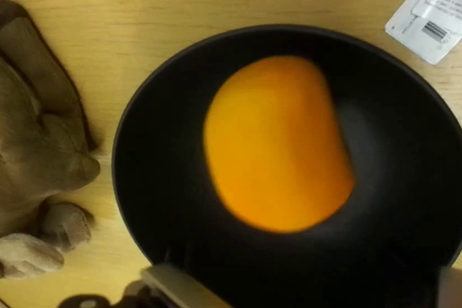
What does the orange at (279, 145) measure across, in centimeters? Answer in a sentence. I'd put it at 5.8 centimeters.
